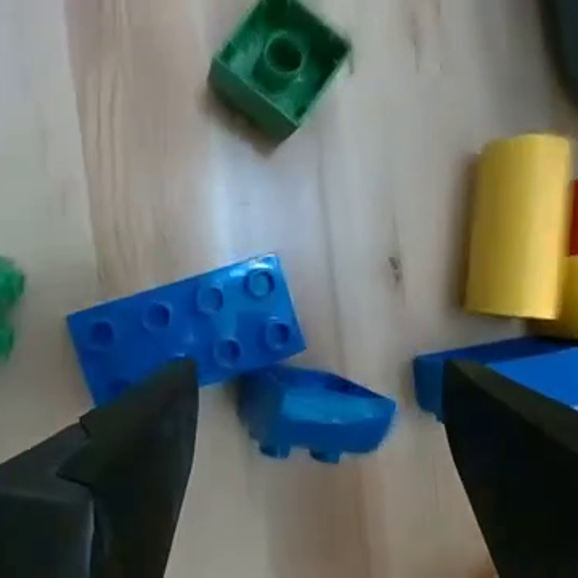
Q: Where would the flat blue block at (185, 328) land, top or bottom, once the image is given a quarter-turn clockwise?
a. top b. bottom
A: a
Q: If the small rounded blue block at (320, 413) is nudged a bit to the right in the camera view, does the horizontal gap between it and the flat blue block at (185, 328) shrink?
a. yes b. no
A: b
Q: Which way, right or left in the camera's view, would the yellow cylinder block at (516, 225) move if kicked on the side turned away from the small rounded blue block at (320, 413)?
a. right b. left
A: b
